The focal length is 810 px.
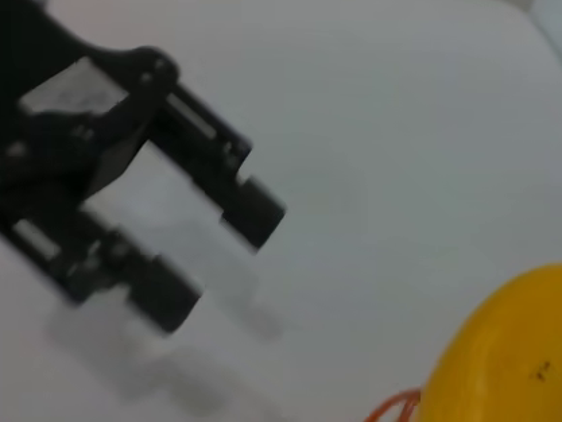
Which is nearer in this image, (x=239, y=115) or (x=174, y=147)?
(x=174, y=147)

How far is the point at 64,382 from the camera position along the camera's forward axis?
0.331 m

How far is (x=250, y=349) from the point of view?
0.361m

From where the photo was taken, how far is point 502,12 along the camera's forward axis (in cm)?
64.6

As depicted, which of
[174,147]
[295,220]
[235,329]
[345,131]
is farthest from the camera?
[345,131]

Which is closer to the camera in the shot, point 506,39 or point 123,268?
point 123,268

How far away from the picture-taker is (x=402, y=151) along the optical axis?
0.488 metres

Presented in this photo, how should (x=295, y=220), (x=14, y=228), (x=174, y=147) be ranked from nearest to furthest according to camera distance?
(x=14, y=228)
(x=174, y=147)
(x=295, y=220)

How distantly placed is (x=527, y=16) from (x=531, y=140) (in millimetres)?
168

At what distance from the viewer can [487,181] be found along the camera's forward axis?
48.5cm

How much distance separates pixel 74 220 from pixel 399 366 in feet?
0.605

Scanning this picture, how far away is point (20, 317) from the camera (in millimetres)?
348

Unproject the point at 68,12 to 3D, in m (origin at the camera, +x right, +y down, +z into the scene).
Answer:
(-0.133, -0.124, 0.518)

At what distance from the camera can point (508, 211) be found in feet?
1.539

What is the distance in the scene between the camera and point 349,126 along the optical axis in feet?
1.626

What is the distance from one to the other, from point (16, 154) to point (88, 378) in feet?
0.414

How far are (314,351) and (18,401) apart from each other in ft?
0.415

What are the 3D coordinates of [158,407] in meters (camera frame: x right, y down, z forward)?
(-0.049, 0.079, 0.331)

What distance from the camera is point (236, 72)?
51.2cm

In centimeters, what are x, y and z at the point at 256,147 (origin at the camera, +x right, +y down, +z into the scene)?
(-1.4, -3.6, 46.2)

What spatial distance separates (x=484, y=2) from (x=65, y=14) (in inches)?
12.97

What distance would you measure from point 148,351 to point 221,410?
0.135ft

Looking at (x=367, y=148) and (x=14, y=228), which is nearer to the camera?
(x=14, y=228)
